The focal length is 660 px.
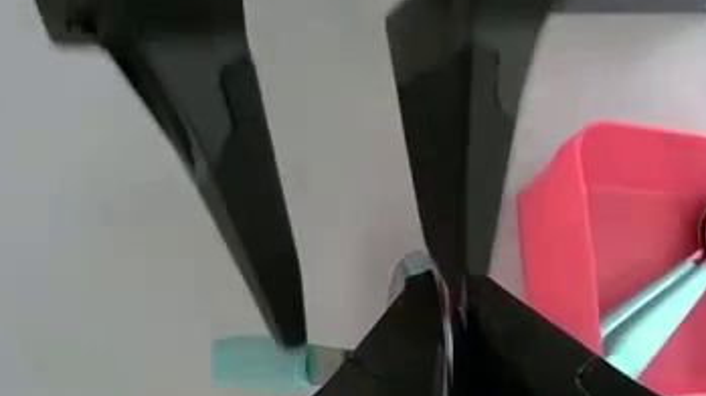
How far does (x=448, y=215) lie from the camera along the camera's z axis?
13.5 centimetres

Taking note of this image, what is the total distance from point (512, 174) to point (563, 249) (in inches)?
2.60

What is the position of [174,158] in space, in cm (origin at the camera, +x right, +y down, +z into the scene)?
(-8.1, -1.8, 30.7)

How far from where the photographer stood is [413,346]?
3.07 inches

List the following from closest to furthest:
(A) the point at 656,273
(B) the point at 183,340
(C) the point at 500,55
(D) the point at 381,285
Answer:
(C) the point at 500,55
(B) the point at 183,340
(D) the point at 381,285
(A) the point at 656,273

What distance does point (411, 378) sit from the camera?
70mm

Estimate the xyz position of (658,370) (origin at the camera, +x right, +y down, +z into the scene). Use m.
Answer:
(0.166, 0.094, 0.344)

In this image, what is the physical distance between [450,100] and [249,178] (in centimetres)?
4.5

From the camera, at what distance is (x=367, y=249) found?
0.321 metres

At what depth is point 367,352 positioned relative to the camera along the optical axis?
0.077 m

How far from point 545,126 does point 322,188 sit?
0.140 m

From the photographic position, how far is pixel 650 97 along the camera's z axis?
0.402 meters

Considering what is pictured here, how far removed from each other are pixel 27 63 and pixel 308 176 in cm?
13.5

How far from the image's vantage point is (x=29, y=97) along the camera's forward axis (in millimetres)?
298

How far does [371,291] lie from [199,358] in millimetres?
83

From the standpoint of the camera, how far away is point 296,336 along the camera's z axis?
0.118 meters

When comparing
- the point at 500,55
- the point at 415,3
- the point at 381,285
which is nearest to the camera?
the point at 500,55

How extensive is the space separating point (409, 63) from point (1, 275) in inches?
8.16

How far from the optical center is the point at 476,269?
12.8 centimetres

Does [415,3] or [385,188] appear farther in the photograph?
[385,188]

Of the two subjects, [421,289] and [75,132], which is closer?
[421,289]

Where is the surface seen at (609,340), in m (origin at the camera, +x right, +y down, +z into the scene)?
(0.116, 0.064, 0.287)
